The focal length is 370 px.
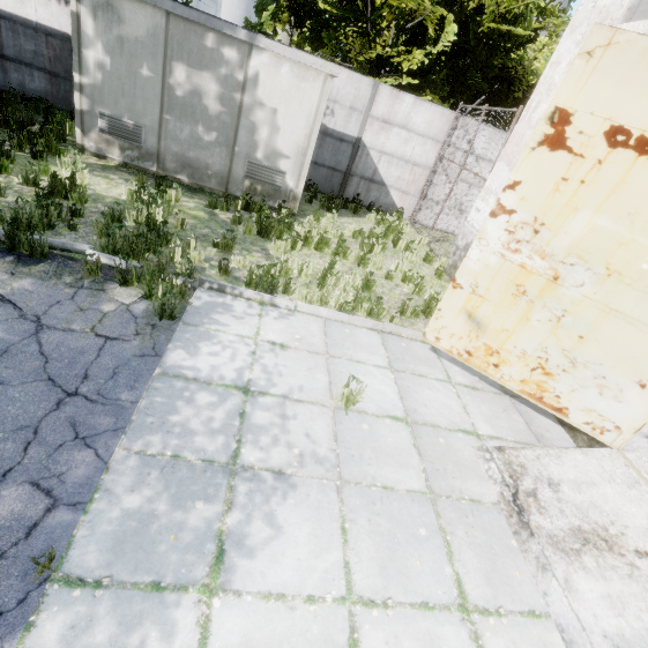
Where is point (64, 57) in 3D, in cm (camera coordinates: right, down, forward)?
(-762, -781, 1104)

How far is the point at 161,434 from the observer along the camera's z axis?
11.0 feet

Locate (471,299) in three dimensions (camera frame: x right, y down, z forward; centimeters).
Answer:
(200, -32, 500)

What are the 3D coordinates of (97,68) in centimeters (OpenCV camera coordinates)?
(-492, -553, 818)

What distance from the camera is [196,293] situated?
547cm

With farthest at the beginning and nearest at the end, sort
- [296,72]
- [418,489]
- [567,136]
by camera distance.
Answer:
1. [296,72]
2. [567,136]
3. [418,489]

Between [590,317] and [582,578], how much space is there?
2744 mm

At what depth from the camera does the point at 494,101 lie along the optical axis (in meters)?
14.2

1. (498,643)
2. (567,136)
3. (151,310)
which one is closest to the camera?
(498,643)

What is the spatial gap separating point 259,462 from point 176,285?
271cm

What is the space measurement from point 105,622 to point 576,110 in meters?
5.88

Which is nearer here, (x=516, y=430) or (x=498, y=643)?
(x=498, y=643)

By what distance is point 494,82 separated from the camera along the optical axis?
1432cm

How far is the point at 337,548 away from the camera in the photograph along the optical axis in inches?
117

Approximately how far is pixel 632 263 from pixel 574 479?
2515mm

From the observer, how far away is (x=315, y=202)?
478 inches

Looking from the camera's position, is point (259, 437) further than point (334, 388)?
No

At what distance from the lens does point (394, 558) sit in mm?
3049

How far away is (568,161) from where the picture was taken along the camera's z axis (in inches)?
159

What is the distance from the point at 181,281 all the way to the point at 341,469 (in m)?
3.54

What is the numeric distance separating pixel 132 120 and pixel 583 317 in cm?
987

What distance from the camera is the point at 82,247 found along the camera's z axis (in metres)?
5.34

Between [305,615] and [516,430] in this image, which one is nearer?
[305,615]
